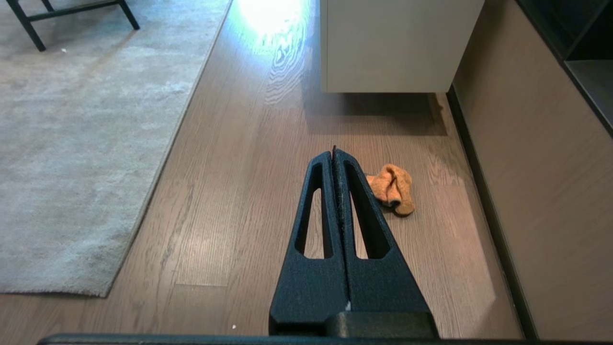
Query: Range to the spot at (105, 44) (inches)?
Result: Estimated at 52.9 in.
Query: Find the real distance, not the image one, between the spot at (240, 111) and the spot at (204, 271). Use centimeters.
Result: About 55.7 cm apart.
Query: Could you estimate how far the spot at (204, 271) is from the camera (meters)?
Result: I'd estimate 0.739 m.
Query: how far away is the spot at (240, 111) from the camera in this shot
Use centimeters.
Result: Looks like 106.7 cm.
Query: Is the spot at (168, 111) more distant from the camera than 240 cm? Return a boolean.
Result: false
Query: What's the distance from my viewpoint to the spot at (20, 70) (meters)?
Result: Roughly 1.253 m.
